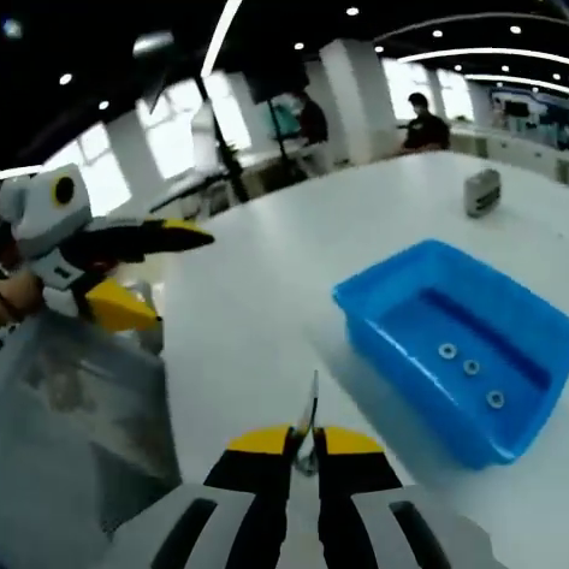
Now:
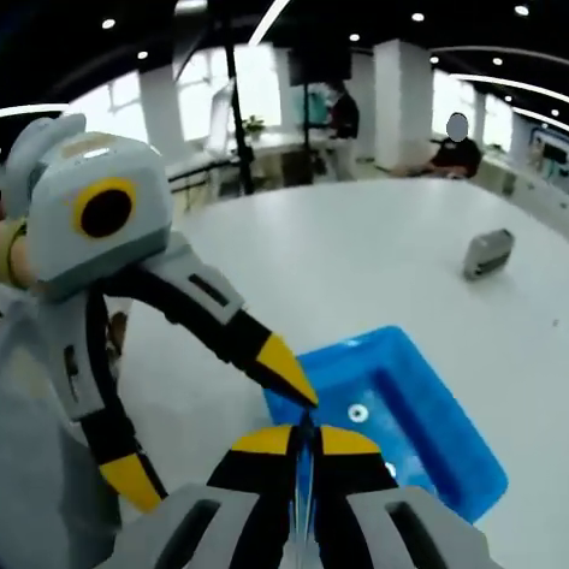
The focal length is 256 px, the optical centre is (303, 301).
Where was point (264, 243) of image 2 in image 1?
[278, 230]
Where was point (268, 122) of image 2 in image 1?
[239, 145]
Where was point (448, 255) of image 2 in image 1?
[447, 204]
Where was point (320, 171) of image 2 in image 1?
[301, 179]
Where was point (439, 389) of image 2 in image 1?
[486, 273]
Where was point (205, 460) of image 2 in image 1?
[283, 416]
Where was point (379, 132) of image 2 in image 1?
[348, 130]
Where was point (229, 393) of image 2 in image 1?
[291, 347]
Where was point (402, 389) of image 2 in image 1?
[452, 297]
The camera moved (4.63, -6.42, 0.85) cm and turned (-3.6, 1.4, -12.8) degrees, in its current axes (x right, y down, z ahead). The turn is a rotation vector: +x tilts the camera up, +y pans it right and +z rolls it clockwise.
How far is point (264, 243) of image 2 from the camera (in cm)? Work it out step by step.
Same point in image 1: (278, 230)
Lens distortion: small
Without the rotation = (278, 230) rotated by (3.6, -1.4, 12.8) degrees = (290, 208)
Parallax in y = 208 - 243 = -35 px
Pixels from centre = 208 - 301 = -93 px
Depth = (focal length · move down - pixels from centre · move ahead) / parallax = (256 · (-6.42) - (-93) · 0.85) / (-35) = (-1643.52 - (-79.05)) / (-35) = -1564.47 / (-35) = 44.7 cm
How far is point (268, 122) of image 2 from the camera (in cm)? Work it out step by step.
Same point in image 1: (239, 145)
Lens distortion: too large to triangulate
Estimated depth ≈ 324.4 cm
